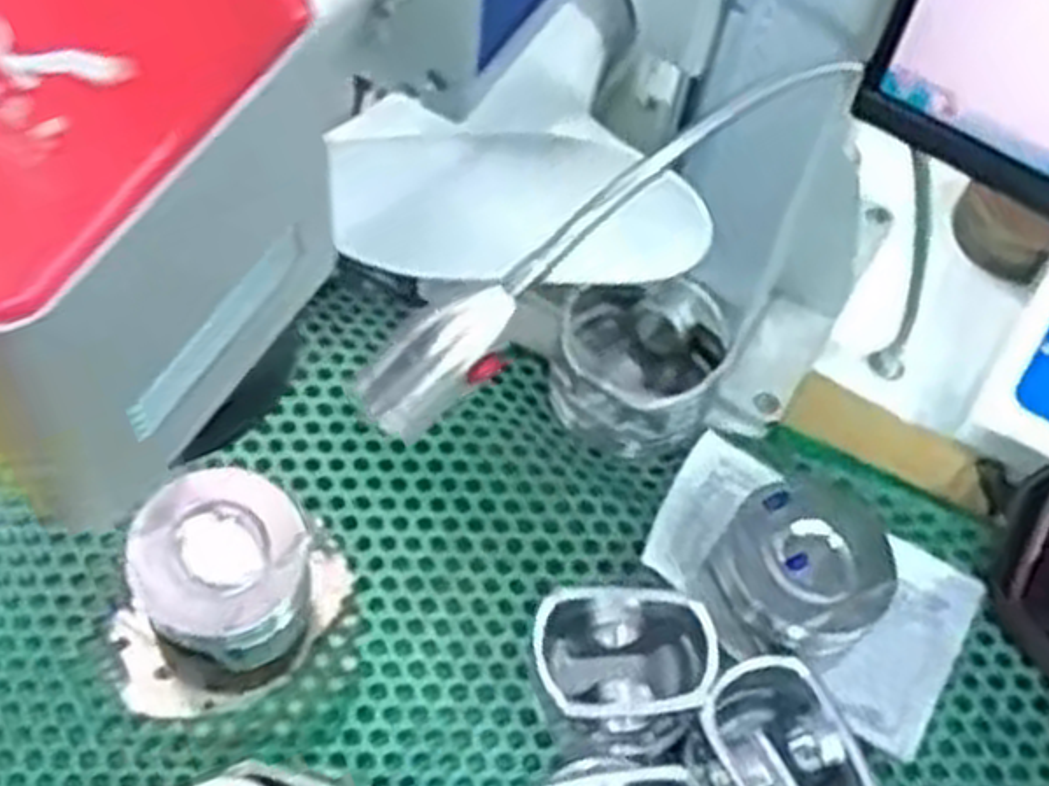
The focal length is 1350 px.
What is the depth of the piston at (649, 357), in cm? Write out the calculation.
Edges: (549, 358), (730, 358)
True size ~ 9.3 cm
Size in the image = 730 - 549 = 181 px
Distance = focal length * true size / size in the image = 1350 * 9.3 / 181 = 69.4 cm
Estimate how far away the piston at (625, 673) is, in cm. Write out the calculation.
Edges: (529, 667), (721, 667)
True size ~ 8.4 cm
Size in the image = 721 - 529 = 192 px
Distance = focal length * true size / size in the image = 1350 * 8.4 / 192 = 59.1 cm
